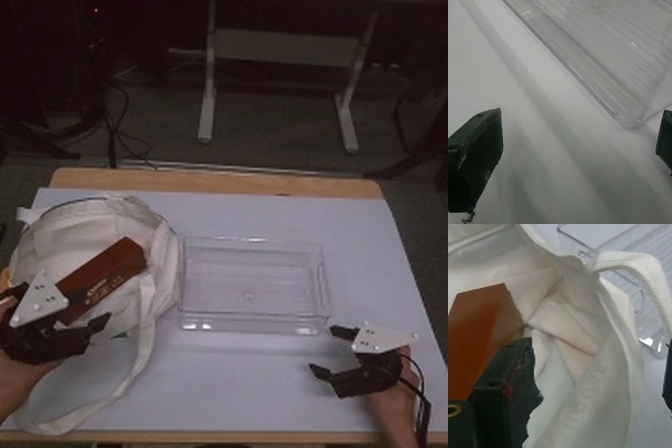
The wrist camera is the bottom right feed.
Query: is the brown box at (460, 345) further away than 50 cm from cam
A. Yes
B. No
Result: B
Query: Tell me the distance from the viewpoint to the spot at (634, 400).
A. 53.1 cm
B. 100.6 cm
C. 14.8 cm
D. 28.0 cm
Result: C
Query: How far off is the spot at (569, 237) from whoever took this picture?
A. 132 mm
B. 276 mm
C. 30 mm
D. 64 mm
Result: B
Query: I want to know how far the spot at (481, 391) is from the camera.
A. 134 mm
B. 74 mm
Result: B
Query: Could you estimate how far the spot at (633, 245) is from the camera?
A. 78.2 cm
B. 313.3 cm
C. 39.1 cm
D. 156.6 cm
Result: C
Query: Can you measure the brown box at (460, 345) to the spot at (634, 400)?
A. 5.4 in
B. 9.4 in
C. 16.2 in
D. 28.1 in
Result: A
